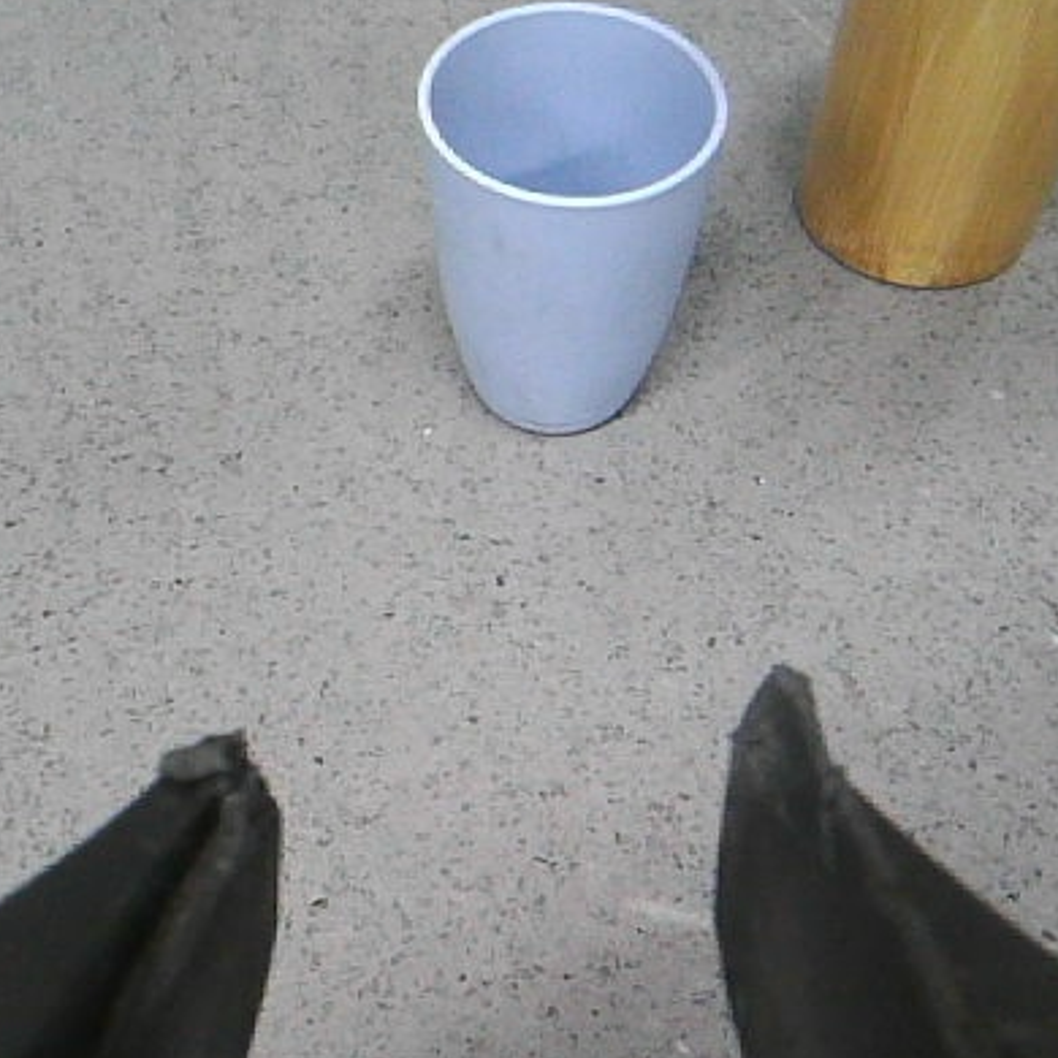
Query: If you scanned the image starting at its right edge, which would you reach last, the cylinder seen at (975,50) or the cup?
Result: the cup
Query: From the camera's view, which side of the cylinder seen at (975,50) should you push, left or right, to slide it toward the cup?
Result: right
